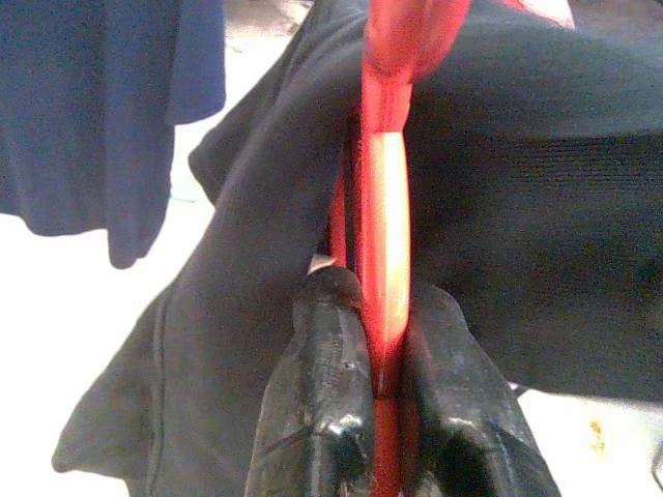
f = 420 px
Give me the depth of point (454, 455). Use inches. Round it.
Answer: around 2 in
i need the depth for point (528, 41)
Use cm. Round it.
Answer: around 8 cm
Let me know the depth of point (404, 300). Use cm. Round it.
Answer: around 7 cm
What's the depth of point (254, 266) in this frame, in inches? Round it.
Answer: around 5 in
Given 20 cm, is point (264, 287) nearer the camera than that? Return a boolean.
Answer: true
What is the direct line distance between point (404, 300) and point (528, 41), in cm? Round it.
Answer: around 5 cm
